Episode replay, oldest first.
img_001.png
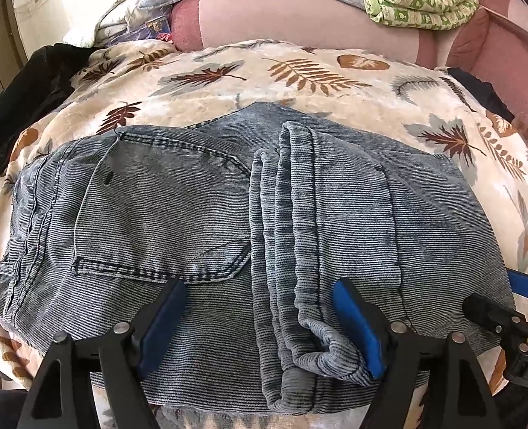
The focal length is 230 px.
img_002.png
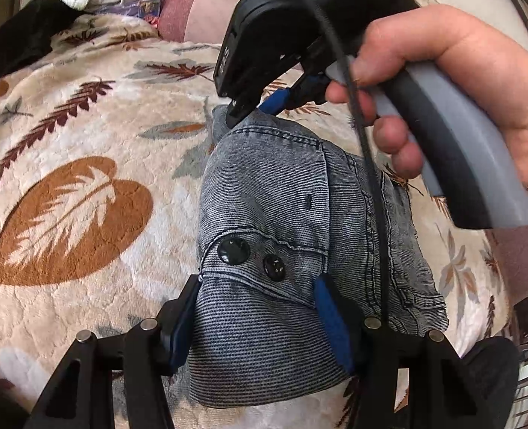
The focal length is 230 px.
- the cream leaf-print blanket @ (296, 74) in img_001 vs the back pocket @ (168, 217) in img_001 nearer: the back pocket
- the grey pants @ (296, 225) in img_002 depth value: 131 millimeters
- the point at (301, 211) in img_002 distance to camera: 136 millimeters
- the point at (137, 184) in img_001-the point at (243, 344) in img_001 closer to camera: the point at (243, 344) in img_001
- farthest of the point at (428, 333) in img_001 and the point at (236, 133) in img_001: the point at (236, 133) in img_001
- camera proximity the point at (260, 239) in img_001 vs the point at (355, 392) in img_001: the point at (355, 392) in img_001
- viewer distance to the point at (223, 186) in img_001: 153 millimeters
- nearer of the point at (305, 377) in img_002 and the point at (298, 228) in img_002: the point at (305, 377) in img_002
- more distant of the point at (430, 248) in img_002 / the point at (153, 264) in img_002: the point at (430, 248) in img_002
